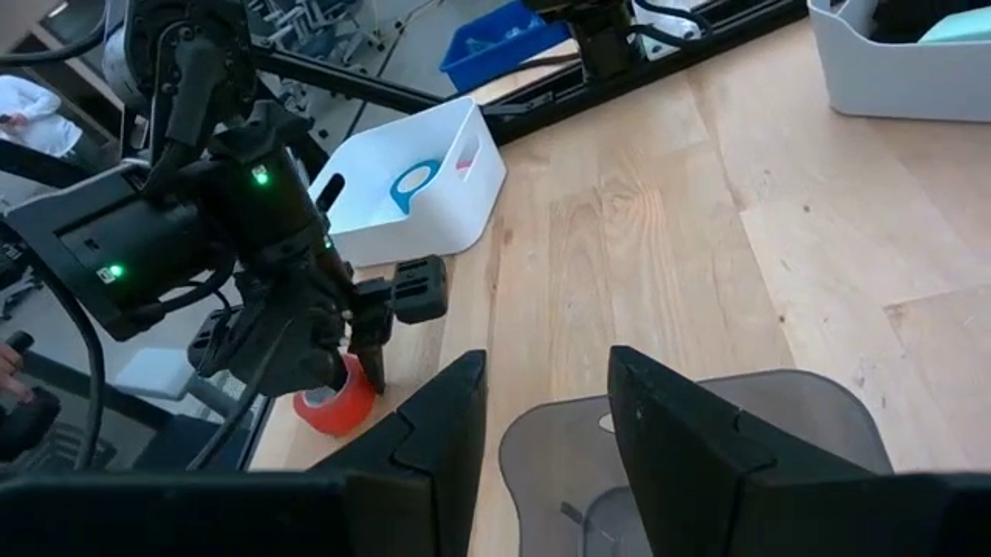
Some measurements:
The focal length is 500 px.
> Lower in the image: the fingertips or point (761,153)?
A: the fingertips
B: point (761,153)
A
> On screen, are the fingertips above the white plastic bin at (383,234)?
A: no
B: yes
A
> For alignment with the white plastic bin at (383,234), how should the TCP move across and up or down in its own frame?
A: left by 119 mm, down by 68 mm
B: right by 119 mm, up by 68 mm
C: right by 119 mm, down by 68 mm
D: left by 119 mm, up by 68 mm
A
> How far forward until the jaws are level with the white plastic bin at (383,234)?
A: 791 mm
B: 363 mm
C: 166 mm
B
